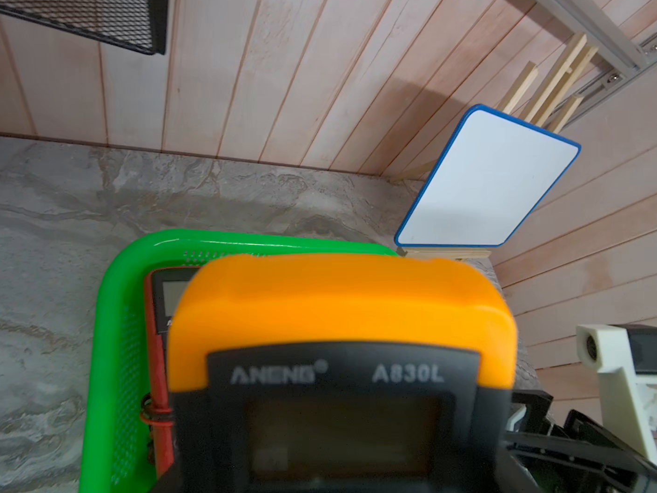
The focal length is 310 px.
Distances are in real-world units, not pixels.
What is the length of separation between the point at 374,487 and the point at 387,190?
615 millimetres

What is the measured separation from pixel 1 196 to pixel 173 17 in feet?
0.829

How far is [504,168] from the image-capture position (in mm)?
454

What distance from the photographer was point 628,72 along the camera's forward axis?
0.516 m

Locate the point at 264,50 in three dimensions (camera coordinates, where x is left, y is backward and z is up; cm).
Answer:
(7.5, -37.5, 21.6)

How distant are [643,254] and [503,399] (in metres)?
0.725

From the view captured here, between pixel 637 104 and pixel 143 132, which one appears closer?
pixel 143 132

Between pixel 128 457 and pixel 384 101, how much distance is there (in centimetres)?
51.6

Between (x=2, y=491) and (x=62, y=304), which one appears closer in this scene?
(x=2, y=491)

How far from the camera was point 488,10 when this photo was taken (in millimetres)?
406

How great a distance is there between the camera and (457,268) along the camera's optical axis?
6.6cm

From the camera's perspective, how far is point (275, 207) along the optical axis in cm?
49.8

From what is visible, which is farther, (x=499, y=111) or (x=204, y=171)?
(x=204, y=171)

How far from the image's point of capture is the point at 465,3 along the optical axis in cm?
38.8

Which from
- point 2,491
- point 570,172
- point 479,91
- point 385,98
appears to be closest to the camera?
point 2,491

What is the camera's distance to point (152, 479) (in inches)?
2.74

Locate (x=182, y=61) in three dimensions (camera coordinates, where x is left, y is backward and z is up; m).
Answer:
(0.163, -0.360, 0.195)

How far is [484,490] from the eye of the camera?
6.7 centimetres

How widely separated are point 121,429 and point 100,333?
7.5 cm

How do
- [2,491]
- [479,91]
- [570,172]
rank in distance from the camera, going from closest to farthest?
[2,491], [479,91], [570,172]

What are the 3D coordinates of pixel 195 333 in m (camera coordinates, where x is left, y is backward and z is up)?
(0.022, -0.054, -0.014)

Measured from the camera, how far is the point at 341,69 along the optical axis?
42.5cm

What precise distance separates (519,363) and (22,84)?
2.878 feet
